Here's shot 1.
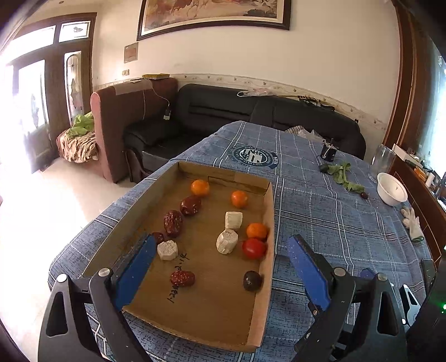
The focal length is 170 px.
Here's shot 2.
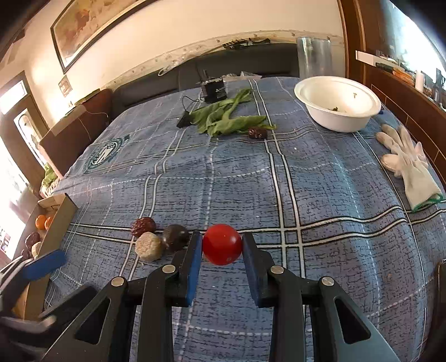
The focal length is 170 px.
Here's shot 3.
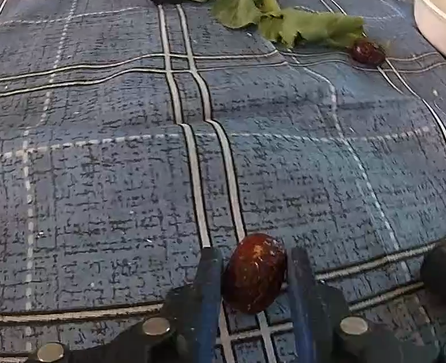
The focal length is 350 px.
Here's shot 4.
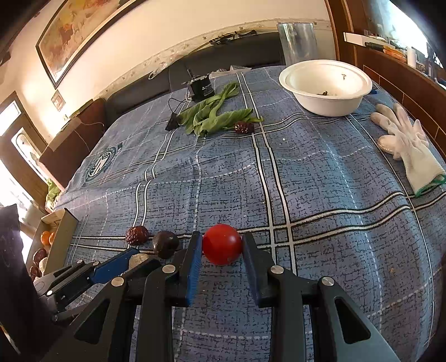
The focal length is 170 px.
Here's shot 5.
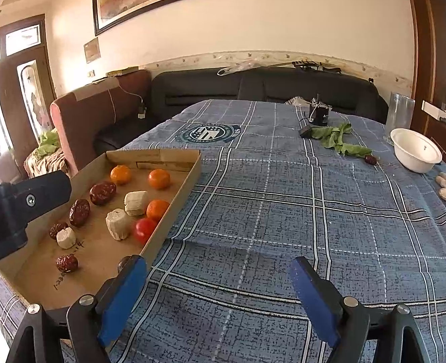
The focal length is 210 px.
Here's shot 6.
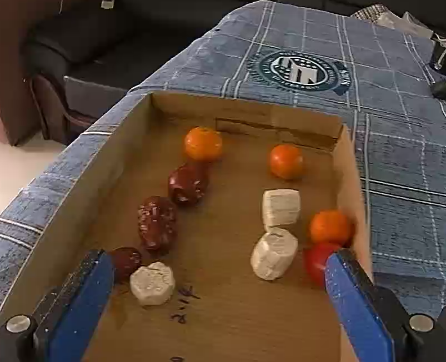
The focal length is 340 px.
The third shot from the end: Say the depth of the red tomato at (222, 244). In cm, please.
11.5 centimeters.

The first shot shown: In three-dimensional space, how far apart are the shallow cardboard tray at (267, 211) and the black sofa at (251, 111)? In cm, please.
126.9 centimeters.

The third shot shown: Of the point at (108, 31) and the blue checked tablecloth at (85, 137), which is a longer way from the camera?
The point at (108, 31).

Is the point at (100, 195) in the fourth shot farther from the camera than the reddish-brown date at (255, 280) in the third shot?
Yes.

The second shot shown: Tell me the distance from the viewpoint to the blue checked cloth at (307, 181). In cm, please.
15.5 centimeters.

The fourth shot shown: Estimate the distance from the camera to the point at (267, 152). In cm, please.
17.7 centimeters.

